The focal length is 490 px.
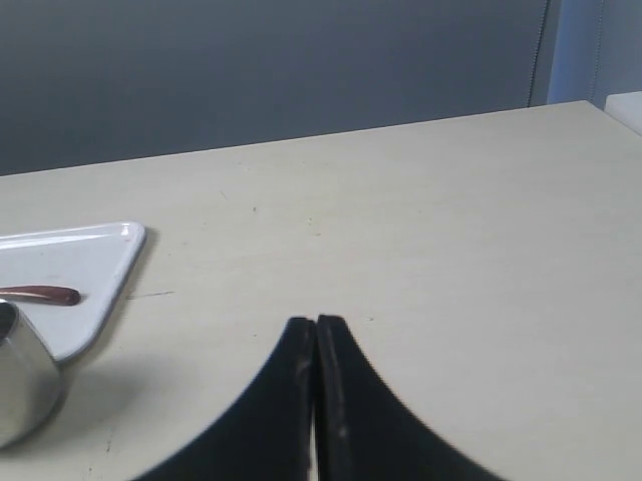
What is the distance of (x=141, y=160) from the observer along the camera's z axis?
0.66 metres

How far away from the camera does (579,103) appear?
0.64m

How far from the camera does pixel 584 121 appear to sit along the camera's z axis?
23.38 inches

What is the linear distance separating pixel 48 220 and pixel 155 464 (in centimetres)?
36.1

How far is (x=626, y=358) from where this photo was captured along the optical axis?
31.1cm

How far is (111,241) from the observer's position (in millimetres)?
498

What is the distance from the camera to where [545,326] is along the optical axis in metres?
0.34

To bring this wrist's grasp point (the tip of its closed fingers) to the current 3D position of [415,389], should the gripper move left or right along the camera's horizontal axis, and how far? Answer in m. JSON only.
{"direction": "right", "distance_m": 0.060}

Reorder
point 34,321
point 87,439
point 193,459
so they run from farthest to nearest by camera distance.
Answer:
1. point 34,321
2. point 87,439
3. point 193,459

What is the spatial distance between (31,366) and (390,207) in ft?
1.06

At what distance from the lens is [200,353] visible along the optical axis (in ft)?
1.18

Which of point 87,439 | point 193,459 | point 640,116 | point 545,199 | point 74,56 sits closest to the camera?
point 193,459

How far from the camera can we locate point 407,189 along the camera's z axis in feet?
1.68

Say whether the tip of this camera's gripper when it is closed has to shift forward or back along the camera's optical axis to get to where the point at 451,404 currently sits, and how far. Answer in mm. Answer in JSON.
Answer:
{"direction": "forward", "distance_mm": 179}

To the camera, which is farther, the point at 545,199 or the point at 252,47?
the point at 252,47

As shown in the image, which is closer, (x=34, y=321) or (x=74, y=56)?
(x=34, y=321)

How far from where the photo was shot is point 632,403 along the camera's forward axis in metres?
0.28

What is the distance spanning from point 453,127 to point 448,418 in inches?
16.52

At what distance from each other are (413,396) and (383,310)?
7.7 centimetres

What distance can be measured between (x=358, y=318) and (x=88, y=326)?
0.21 m

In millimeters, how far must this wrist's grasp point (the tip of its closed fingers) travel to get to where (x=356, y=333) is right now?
241

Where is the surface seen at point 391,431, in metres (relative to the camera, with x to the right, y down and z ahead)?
(0.010, 0.030, 0.071)

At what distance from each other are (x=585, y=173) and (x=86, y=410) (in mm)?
482

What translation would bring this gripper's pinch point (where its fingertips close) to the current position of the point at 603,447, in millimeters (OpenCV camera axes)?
(152, 89, 146)

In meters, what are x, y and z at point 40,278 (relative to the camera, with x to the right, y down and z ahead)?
(-0.257, 0.053, 0.460)

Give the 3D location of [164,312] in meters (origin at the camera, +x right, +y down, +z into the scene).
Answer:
(-0.126, 0.074, 0.401)
